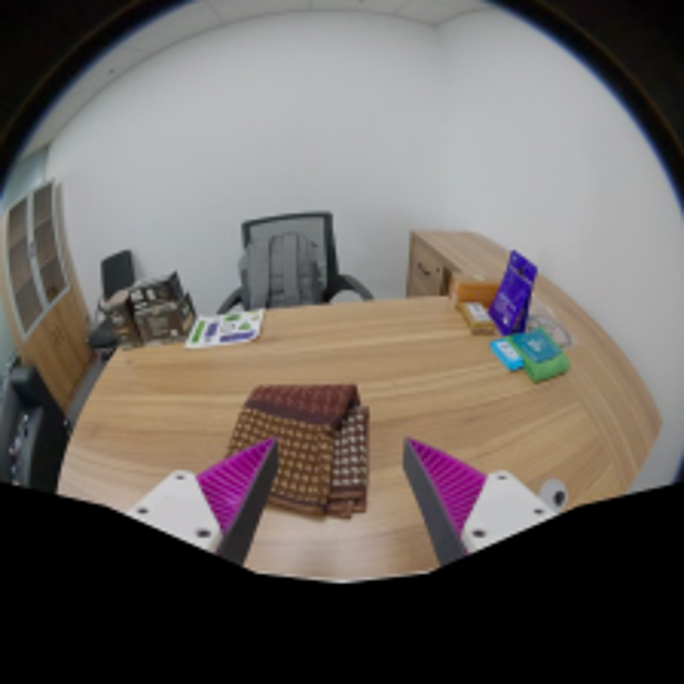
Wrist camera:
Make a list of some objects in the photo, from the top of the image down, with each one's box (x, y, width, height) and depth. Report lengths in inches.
black office chair: [217, 211, 156, 104], 44.2 in
gray backpack: [238, 232, 83, 79], 39.9 in
wooden cabinet: [406, 232, 52, 64], 47.3 in
purple pouch bag: [489, 250, 48, 86], 21.8 in
small cardboard box: [131, 272, 52, 39], 20.0 in
small cardboard box: [449, 272, 52, 36], 25.3 in
small cardboard box: [104, 290, 36, 55], 19.7 in
small cardboard box: [134, 293, 61, 52], 21.4 in
small cardboard box: [458, 302, 40, 34], 23.3 in
green packet: [507, 327, 64, 55], 19.5 in
blue packet: [513, 330, 49, 33], 19.3 in
blue packet: [492, 339, 30, 30], 19.4 in
brown patterned scarf: [229, 385, 140, 134], 13.2 in

